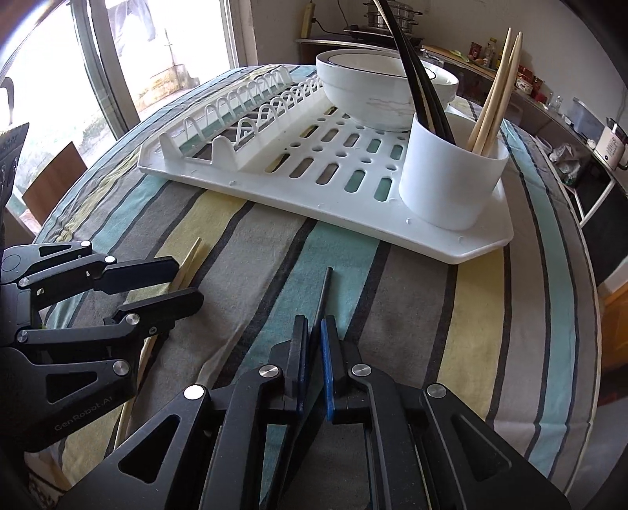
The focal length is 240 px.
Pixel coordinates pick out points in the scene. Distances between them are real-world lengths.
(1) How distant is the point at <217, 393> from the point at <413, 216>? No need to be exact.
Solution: Approx. 15 cm
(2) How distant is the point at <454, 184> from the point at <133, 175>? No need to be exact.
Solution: Approx. 32 cm
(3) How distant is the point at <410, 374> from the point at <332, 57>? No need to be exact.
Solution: Approx. 30 cm
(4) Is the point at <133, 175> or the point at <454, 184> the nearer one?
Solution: The point at <454, 184>
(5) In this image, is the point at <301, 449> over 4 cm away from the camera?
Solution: Yes
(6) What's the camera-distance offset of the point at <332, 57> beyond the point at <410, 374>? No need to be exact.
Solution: Approx. 8 cm
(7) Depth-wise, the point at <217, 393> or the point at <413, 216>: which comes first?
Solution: The point at <217, 393>
